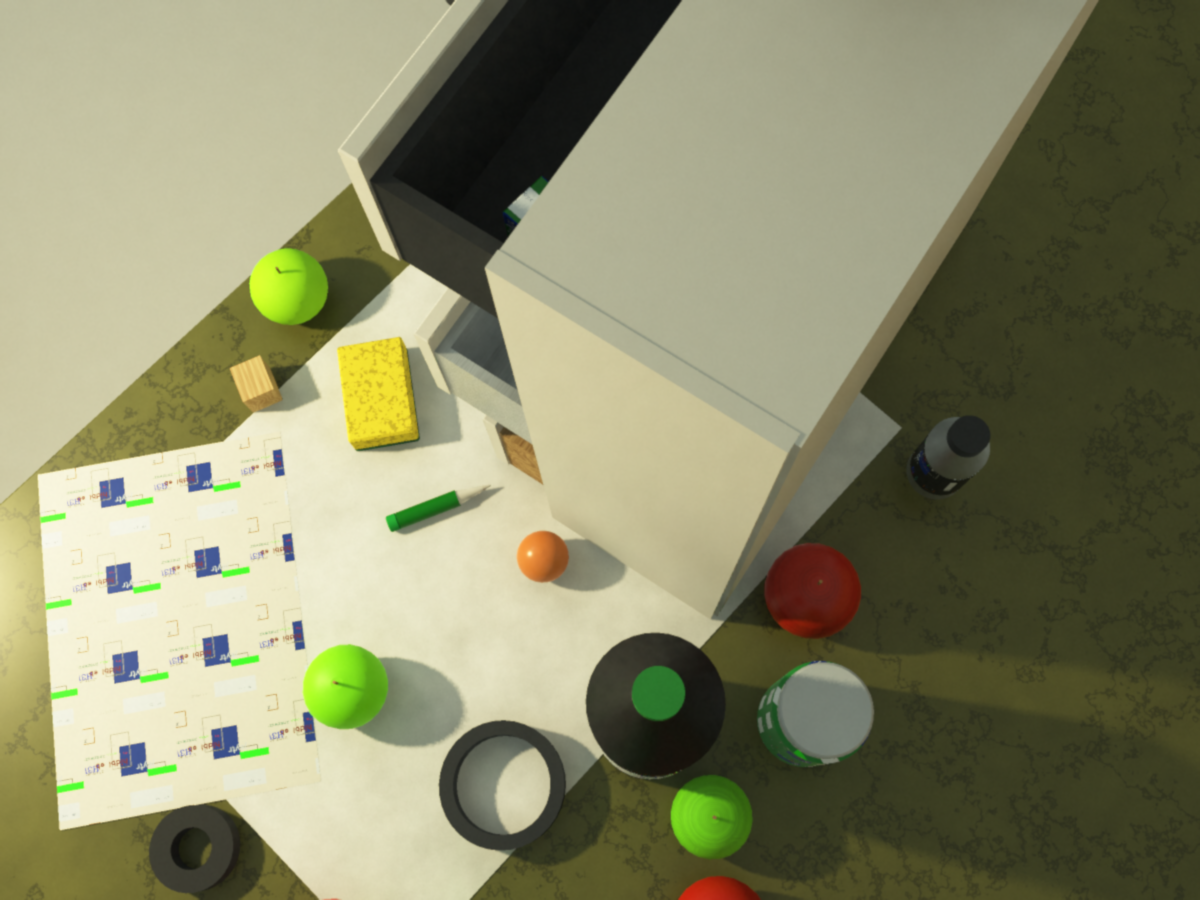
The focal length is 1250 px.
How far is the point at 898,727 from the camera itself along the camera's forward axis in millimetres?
1006

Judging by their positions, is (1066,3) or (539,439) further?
(539,439)

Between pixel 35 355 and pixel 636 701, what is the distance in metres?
1.663

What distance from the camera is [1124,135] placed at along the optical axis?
1.142m

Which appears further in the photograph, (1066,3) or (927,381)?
(927,381)

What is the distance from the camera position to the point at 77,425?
201.3cm

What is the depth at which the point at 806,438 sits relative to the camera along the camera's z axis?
534mm

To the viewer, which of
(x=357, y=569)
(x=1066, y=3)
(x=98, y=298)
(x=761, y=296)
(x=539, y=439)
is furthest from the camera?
(x=98, y=298)

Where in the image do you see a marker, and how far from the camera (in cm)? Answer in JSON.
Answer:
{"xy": [431, 507], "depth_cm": 104.7}

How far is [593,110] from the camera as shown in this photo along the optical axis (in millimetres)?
717

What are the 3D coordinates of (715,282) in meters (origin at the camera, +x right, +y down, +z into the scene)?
(0.051, -0.074, 0.554)

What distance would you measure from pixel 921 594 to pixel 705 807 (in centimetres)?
25.7

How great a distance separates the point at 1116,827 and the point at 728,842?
12.29 inches

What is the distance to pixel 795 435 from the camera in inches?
21.01

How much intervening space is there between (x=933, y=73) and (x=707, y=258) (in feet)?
0.461

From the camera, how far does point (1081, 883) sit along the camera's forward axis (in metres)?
0.972

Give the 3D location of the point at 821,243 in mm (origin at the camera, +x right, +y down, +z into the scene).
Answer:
(99, -92, 558)

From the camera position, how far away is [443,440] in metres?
1.077
